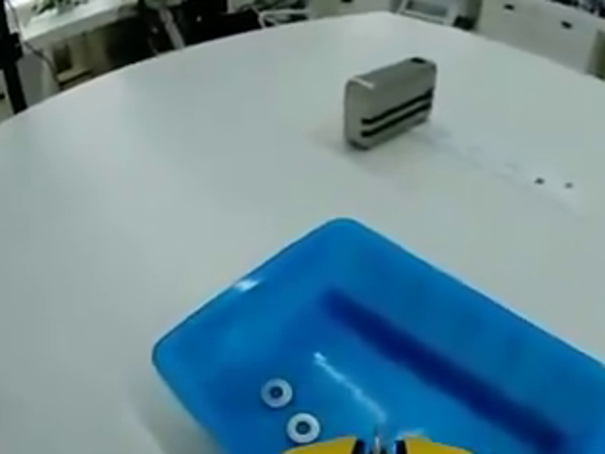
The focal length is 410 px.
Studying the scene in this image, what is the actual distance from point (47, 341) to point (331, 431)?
0.606ft

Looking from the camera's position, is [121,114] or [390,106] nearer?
[390,106]

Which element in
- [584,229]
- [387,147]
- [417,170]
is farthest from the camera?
[387,147]

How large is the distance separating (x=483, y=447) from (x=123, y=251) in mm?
259

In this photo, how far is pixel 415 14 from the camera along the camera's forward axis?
2586mm

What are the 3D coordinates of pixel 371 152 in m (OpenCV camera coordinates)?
(0.063, -0.069, 0.370)

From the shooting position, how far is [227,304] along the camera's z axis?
17.6 centimetres

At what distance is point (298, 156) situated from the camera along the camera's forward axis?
36.6cm

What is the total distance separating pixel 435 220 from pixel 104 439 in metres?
0.261

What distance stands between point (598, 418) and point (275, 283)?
159 mm

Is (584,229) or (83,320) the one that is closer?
(83,320)

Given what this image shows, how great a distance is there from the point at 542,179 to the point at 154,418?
1.203 ft

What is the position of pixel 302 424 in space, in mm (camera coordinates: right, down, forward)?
(-3, 92, 175)

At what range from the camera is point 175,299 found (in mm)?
241

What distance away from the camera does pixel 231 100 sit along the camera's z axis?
47.7 centimetres

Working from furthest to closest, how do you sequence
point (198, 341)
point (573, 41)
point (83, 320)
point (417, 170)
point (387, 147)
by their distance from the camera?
1. point (573, 41)
2. point (387, 147)
3. point (417, 170)
4. point (83, 320)
5. point (198, 341)

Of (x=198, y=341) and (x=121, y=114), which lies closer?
(x=198, y=341)

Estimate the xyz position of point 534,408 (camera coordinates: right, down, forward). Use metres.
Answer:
(0.108, 0.088, 0.157)

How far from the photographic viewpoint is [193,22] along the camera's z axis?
2.069 m

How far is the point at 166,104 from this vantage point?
485mm

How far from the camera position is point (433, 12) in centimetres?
247.2

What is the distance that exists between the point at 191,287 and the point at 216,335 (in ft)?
0.267

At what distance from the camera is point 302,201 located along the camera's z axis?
313 millimetres
